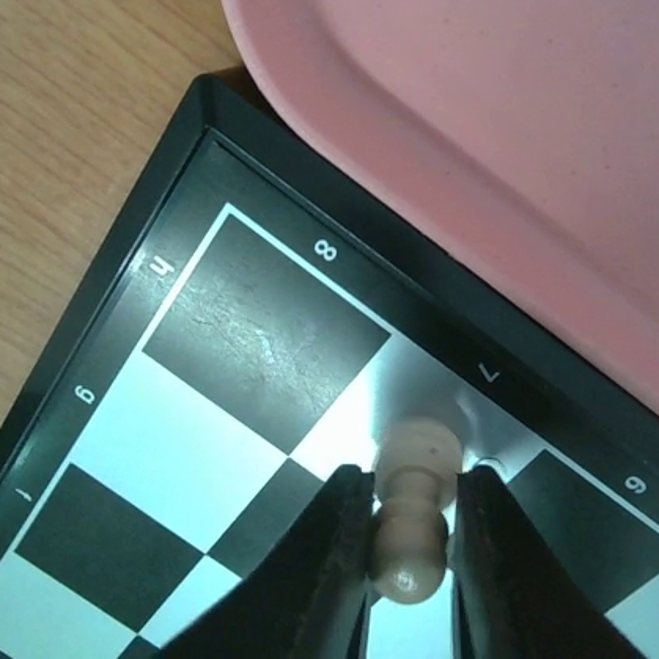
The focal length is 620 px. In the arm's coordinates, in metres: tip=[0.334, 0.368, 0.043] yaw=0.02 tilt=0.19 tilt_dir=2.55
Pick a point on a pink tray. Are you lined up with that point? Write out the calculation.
Pink tray: at (644, 109)
Going straight down, the gripper lands at: (419, 499)
Error right in the image ≈ 0.030 m
Error up in the image ≈ 0.057 m
Image right, in the arm's axes = (cos(yaw), sin(yaw)) = (cos(0.02), sin(0.02)) = (1.000, 0.020)
Image up, in the arm's axes = (-sin(yaw), cos(yaw)) = (-0.020, 1.000)
Move = error right · image right + error up · image up = 0.030 · (1.000, 0.020) + 0.057 · (-0.020, 1.000) = (0.029, 0.058) m
New position = tip + move = (0.334, 0.368) + (0.029, 0.058) = (0.363, 0.426) m
Distance to move = √(0.029² + 0.058²) = 0.065 m
Lined up (within 0.02 m)? 0.065 ≥ 0.02, so no
